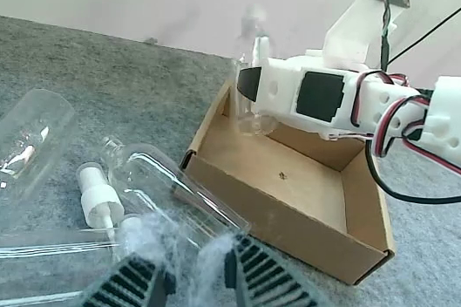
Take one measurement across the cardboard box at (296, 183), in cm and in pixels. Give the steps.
Actual size ≈ 15.4 cm
Endpoints: (196, 133), (391, 231)
Apparent size = √((391 - 196)² + (231 - 133)²) = 218 px
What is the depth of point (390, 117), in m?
0.185
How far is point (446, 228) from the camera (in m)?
0.405
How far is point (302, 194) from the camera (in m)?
0.351
